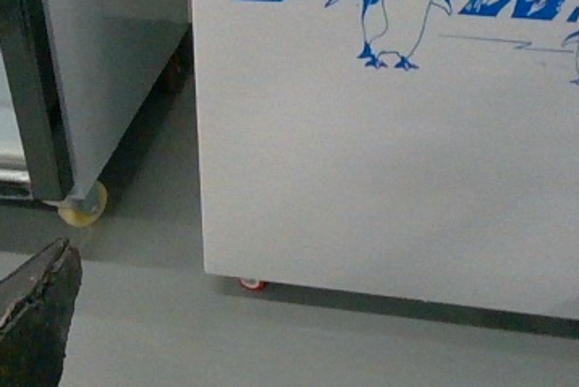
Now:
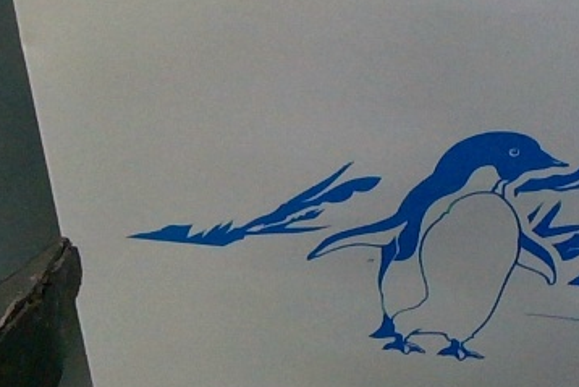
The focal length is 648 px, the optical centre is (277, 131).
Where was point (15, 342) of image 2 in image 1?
on the gripper
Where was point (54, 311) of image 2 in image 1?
on the gripper
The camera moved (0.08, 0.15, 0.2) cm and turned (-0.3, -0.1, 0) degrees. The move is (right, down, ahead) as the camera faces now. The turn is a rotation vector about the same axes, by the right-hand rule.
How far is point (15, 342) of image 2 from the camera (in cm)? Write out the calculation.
Same point in image 1: it moves with the camera, so can't triangulate
Depth by eye ≈ 7.9 cm
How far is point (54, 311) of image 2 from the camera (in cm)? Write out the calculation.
Same point in image 1: it moves with the camera, so can't triangulate
Depth by eye ≈ 8.9 cm
